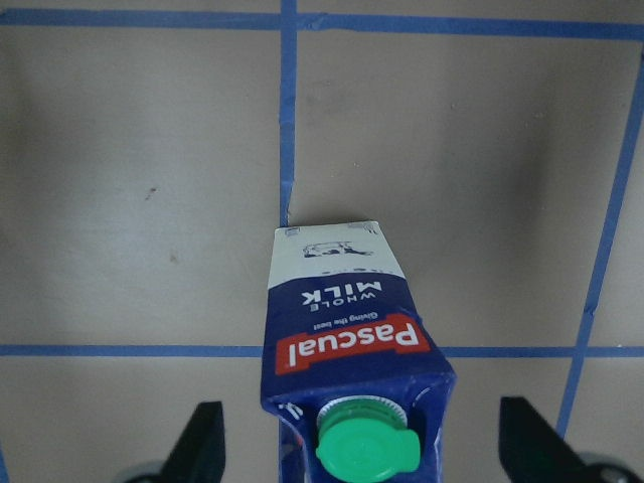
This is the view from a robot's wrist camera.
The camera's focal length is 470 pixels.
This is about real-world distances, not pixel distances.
The segment joining point <179, 26> and point <146, 242> has a length of 14.7 cm.
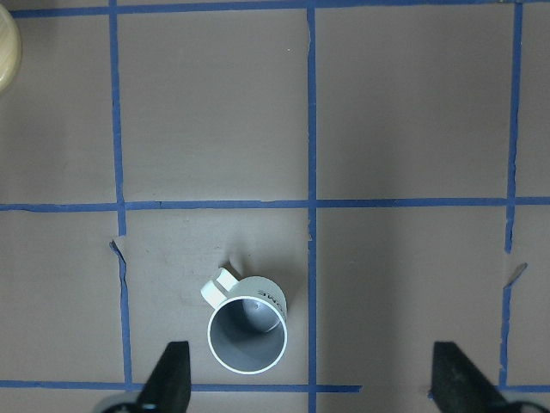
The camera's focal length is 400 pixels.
The segment joining point <382, 13> and point <277, 259> has a length of 32.1 cm.
